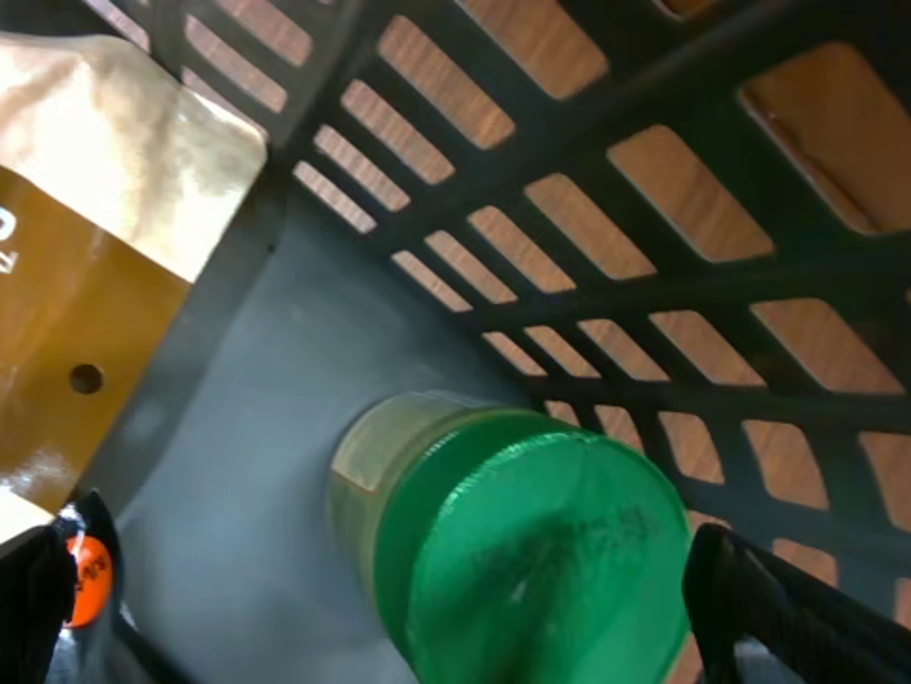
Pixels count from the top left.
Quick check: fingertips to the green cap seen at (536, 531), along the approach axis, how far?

Roughly 16 millimetres

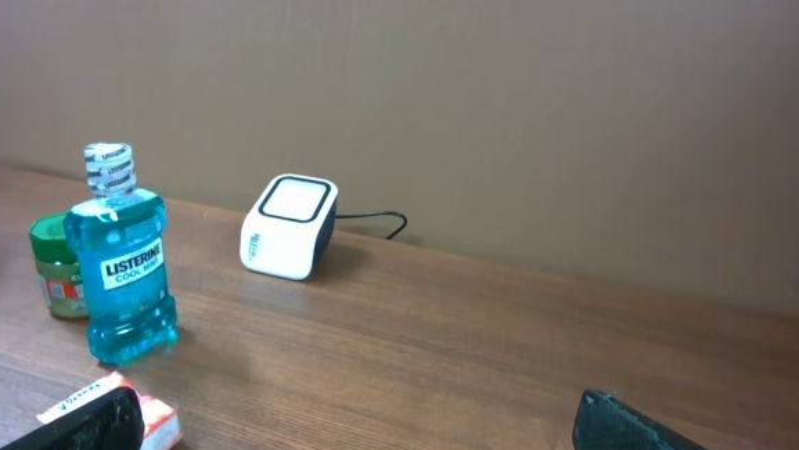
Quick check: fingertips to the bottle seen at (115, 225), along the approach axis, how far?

Roughly 228 millimetres

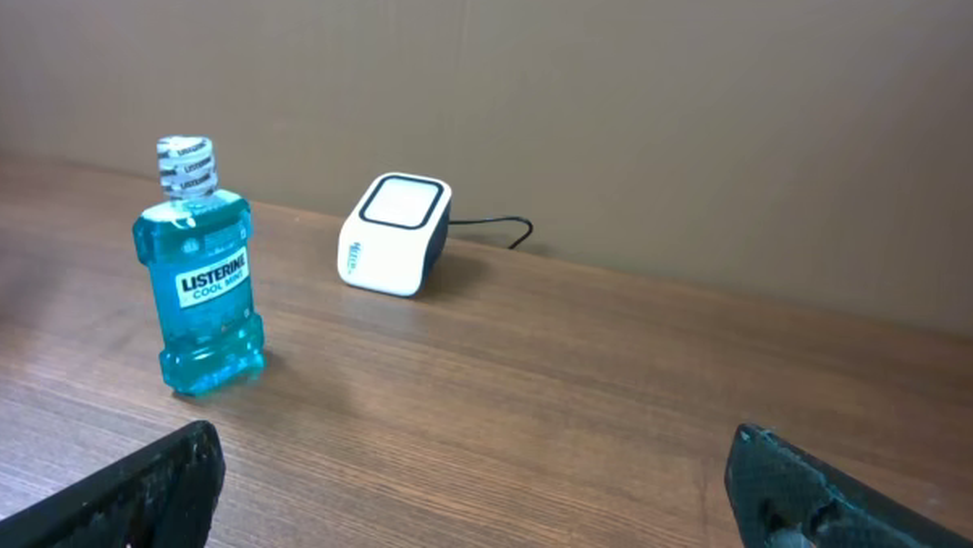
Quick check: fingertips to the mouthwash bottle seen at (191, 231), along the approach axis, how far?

Roughly 228 millimetres

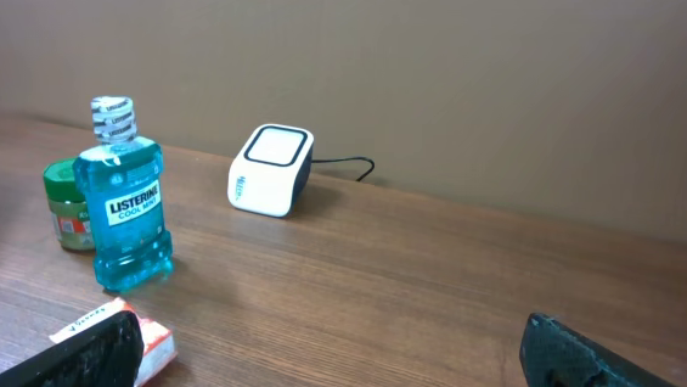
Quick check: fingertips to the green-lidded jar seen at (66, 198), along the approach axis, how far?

Roughly 270 millimetres

